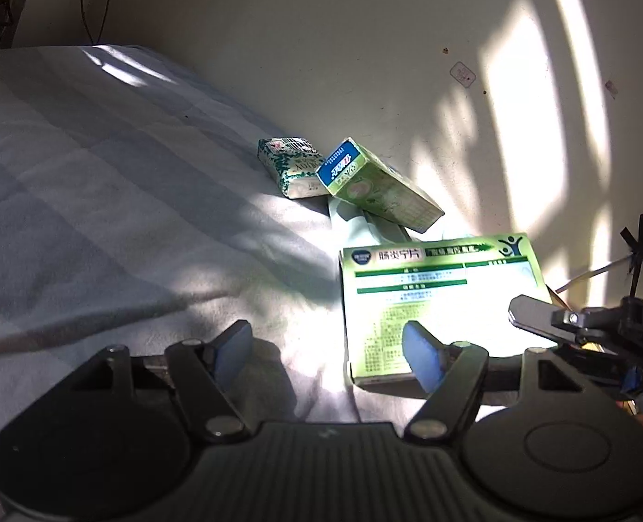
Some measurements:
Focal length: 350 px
what's the real distance the spot at x=331, y=223 to the spot at x=334, y=7
I need it in centimetres. Tell me briefly. About 30.2 centimeters.
How far off is the spot at x=460, y=421 from whoever took this picture, in centimetres? Tell me briefly. Close to 6.4 centimeters.
The spot at x=334, y=7 is how far from the camera, in centimetres? Answer in a sentence. The depth is 36.7 centimeters.
Camera-to-spot at x=236, y=52 range, in centimetres? Tell me briefly. Close to 41.3 centimeters.
Estimate how far the spot at x=236, y=52 lies from the spot at x=86, y=328 in the physical scene. I need it in centimetres. Tell me briefly. About 43.7 centimeters, straight-line.
